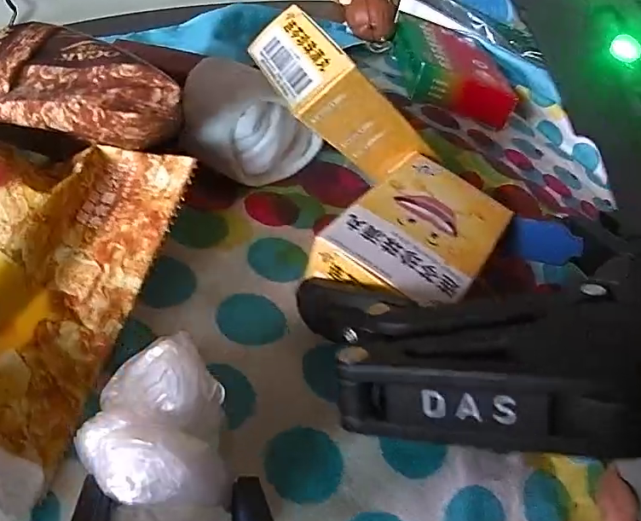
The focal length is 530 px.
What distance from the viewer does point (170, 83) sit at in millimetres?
130

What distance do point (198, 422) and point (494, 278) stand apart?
0.164 m

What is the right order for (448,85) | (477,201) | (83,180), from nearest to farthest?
(83,180) → (477,201) → (448,85)

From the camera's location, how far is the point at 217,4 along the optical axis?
0.421 m

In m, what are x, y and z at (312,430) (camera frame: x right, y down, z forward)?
(-0.001, 0.051, 0.154)

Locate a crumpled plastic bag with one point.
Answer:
(158, 444)

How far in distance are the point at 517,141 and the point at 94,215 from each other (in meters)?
0.296

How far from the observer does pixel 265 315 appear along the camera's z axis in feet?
0.593

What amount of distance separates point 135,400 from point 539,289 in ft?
0.641

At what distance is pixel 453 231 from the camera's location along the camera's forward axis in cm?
19.3

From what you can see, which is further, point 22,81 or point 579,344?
point 22,81

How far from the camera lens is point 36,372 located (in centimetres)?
13.0

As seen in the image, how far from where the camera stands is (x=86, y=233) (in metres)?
0.157

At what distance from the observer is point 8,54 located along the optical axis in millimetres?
134

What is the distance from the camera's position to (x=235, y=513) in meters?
0.100

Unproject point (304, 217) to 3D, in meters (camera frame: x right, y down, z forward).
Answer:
(-0.006, -0.018, 0.223)

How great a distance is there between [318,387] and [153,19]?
1.094ft

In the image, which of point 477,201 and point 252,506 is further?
point 477,201
